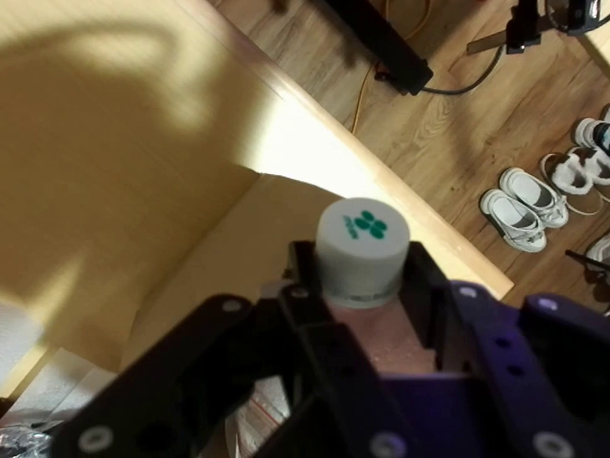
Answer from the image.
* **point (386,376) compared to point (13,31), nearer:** Point (386,376).
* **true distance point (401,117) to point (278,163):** 89.2cm.
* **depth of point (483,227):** 143.8cm.
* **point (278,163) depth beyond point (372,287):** 37.1cm.
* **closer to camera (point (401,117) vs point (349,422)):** Point (349,422).
